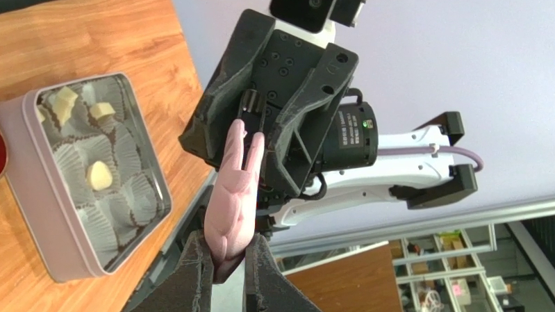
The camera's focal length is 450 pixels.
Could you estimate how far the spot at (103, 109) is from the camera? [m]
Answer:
I'd estimate 0.506 m.
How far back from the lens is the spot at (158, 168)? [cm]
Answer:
I'd estimate 55.8 cm.
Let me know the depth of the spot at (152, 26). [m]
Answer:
0.765 m from the camera.
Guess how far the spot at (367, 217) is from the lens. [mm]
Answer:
It's about 1031 mm away.
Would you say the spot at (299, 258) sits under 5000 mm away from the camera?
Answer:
yes
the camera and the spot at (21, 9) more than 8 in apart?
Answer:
yes
